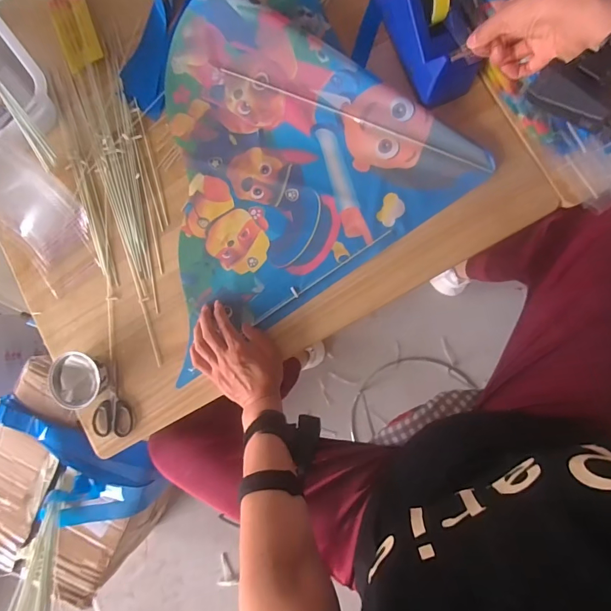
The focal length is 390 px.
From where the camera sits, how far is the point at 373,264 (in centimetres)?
58.7

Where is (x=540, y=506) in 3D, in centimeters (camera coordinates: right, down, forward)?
(15.6, 13.3, 26.6)

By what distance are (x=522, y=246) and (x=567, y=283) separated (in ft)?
0.562

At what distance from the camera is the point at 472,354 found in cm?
107.5

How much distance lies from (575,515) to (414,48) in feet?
1.843

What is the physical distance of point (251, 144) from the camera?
0.609 meters

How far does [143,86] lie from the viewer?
24.74 inches

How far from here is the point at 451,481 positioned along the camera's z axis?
371 millimetres

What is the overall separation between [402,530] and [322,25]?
69.2 cm

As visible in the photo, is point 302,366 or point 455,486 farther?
point 302,366

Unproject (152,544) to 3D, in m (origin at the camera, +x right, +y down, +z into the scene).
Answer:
(-0.442, 0.690, 1.136)

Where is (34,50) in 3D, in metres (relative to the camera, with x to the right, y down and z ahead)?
(-0.450, -0.424, 0.634)

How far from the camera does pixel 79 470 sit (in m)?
0.835

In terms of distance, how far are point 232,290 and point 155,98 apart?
341 mm

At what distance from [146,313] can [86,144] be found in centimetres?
29.9

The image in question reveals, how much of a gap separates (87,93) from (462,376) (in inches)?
41.29

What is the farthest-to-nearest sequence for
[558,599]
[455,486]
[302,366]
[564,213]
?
1. [302,366]
2. [564,213]
3. [455,486]
4. [558,599]

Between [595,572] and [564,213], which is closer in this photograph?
[595,572]

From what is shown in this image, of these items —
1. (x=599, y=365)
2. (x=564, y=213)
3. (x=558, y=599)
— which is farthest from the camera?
(x=564, y=213)

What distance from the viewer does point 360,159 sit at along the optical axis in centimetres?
59.0

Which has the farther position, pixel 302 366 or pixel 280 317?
pixel 302 366

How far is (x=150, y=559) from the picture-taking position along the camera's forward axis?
1126 millimetres

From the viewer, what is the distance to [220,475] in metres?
0.611
